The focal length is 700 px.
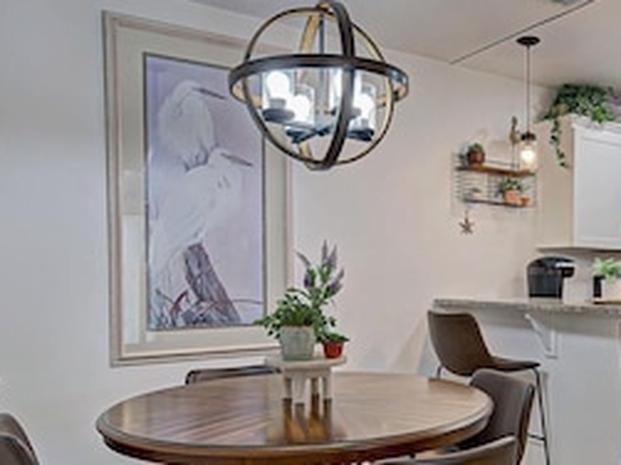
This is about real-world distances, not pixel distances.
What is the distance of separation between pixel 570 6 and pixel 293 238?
1732 mm

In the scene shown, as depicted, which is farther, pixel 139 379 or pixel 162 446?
pixel 139 379

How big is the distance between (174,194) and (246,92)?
4.33ft

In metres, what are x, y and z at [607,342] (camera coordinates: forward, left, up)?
(3.04, -1.37, -0.50)

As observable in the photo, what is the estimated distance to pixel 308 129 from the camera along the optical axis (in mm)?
2261

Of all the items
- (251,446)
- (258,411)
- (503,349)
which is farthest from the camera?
(503,349)

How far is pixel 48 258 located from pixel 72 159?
44 cm

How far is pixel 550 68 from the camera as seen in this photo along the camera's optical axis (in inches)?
172

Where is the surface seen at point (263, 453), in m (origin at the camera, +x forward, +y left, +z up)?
(1.40, 0.10, -0.46)

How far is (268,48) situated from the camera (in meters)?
3.73

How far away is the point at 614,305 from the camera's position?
2993 millimetres

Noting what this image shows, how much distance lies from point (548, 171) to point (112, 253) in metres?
2.86

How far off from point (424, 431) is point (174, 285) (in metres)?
2.02

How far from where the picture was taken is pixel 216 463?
145 centimetres

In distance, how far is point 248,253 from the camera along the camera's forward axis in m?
3.53

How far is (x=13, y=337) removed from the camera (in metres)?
3.00

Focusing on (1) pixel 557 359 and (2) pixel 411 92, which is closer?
(1) pixel 557 359

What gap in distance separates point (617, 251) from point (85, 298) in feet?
11.6

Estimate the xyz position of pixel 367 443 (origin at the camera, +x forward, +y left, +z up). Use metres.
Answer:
(1.45, -0.13, -0.46)

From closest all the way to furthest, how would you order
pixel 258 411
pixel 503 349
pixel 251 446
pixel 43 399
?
pixel 251 446
pixel 258 411
pixel 43 399
pixel 503 349

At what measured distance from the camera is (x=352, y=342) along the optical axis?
3.80 meters

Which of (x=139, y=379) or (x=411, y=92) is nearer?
(x=139, y=379)

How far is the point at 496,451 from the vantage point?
1.34 metres
